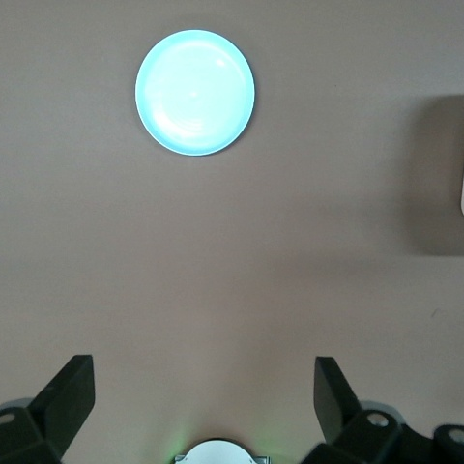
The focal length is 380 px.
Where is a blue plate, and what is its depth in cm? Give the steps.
Pixel: (195, 82)
Edge pixels: (195, 30), (195, 155)
Size in the image = 155 - 30 = 125 px
Actual size ≈ 18.5 cm
Depth = focal length × actual size / size in the image = 380 × 18.5 / 125 = 56.2 cm
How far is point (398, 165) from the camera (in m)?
0.60
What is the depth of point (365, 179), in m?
0.61
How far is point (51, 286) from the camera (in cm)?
67.0
